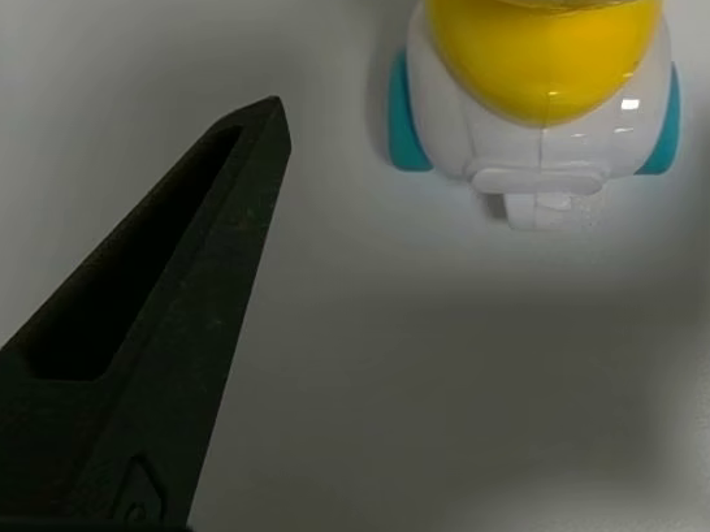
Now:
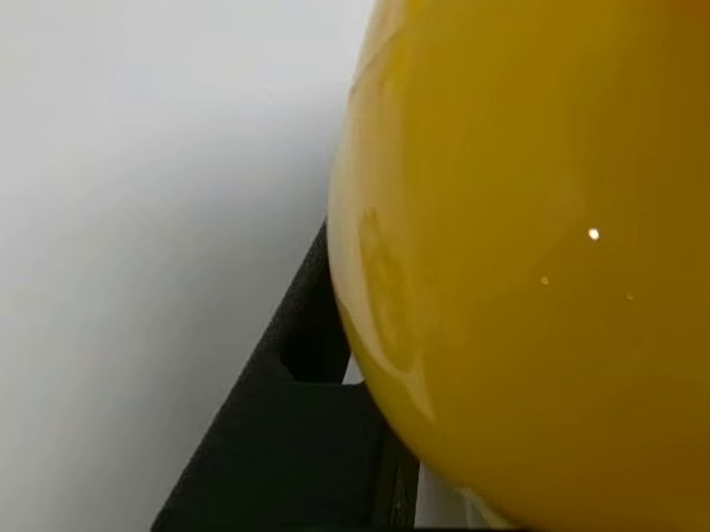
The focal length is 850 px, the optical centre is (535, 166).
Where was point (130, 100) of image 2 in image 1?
out of view
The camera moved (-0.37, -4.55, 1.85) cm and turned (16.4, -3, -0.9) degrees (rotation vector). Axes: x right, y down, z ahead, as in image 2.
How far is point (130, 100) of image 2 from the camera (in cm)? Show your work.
In image 1: out of view, so can't triangulate
Depth by eye ≈ 21.8 cm
